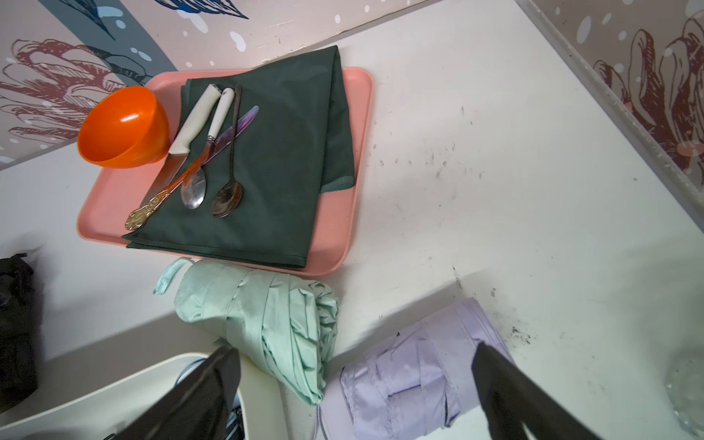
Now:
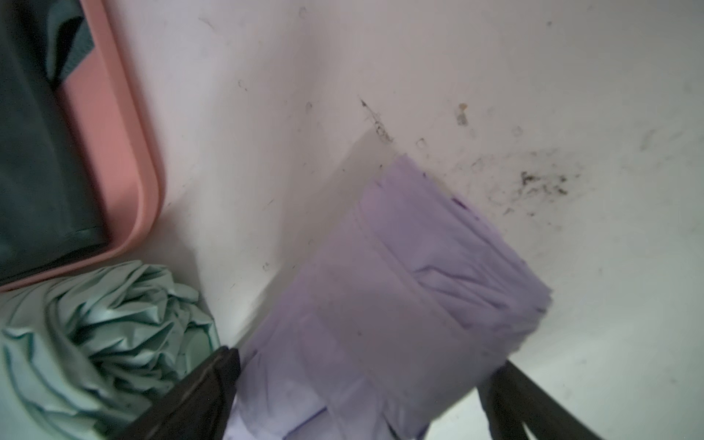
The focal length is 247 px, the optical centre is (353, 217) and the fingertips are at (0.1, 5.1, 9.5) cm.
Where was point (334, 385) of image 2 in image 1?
[427, 373]
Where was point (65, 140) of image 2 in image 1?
[315, 217]
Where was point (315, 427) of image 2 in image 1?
[412, 392]
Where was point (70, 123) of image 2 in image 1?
[317, 209]
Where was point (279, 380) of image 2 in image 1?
[401, 364]
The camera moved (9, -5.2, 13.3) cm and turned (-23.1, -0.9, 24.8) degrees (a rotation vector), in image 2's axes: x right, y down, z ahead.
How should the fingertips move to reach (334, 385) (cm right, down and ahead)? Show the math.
Match in image 1: (427, 373)
Lens distortion: small
Corrected for the turn = (427, 373) rotated by (23.1, 0.9, -24.8) degrees = (454, 221)
Shift in y = 221 - 385 = -164 px
Pixels from centre = 221 - 217 = 4 px
Depth = (focal length * move down - pixels from centre * move ahead) / shift = (247 * (-5.2) - 4 * 13.3) / (-164) = (-1284.4 - 53.2) / (-164) = -1337.6 / (-164) = 8.2 cm
Right of the camera ≈ -0.6 cm
Down from the camera ≈ 5.2 cm
From the fingertips = (right, down, depth) - fingertips = (-0.6, 5.2, 8.2) - (0.1, 5.1, 9.5) = (-0.7, 0.1, -1.3) cm
Between the fingers? yes
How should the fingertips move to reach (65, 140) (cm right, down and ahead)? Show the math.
Match in image 1: (315, 217)
Lens distortion: small
Corrected for the turn = (315, 217) rotated by (23.1, 0.9, -24.8) degrees = (298, 132)
Shift in x = 298 - 65 = 233 px
Pixels from centre = 298 - 353 = -55 px
Depth = (focal length * move right - pixels from centre * move ahead) / shift = (247 * 9 - (-55) * 13.3) / 233 = (2223 - (-731.5)) / 233 = 2954.5 / 233 = 12.7 cm
Right of the camera ≈ -14.9 cm
Down from the camera ≈ -3.7 cm
From the fingertips = (right, down, depth) - fingertips = (-14.9, -3.7, 12.7) - (0.1, 5.1, 9.5) = (-15.0, -8.8, 3.2) cm
Between the fingers? no
